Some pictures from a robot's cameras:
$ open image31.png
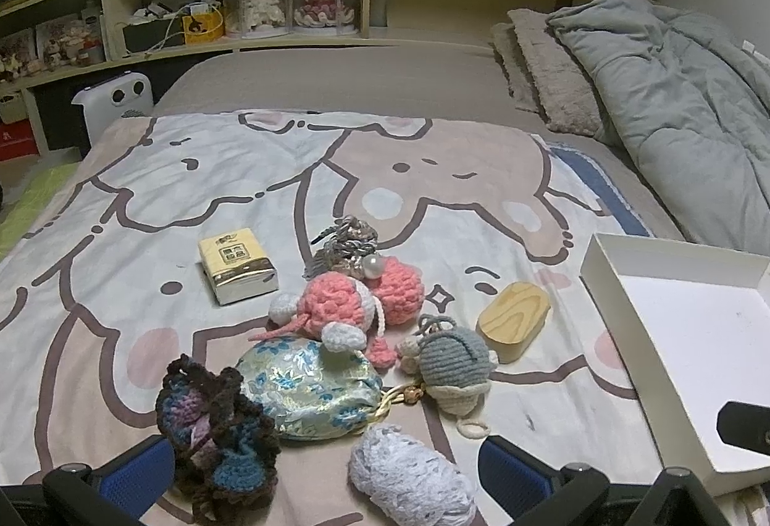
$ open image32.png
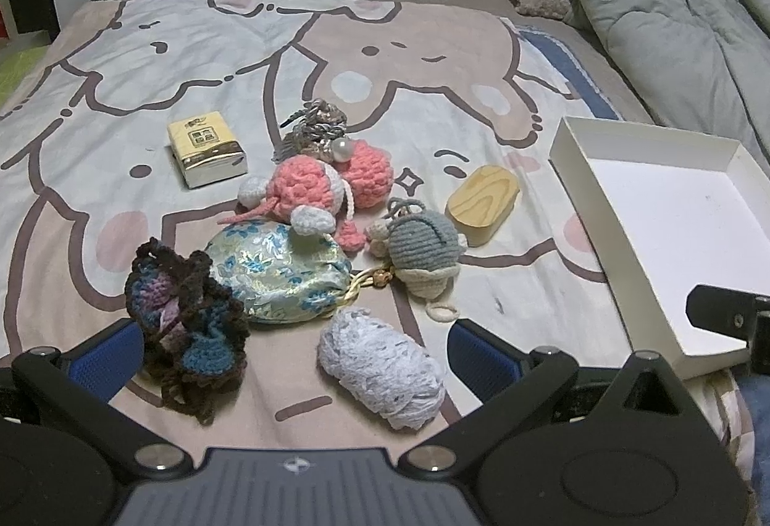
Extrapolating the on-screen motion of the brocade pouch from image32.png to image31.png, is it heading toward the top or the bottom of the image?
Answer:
The bottom
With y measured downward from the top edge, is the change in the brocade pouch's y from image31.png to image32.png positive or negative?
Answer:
Negative
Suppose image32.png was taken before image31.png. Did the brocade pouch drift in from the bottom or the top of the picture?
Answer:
The top
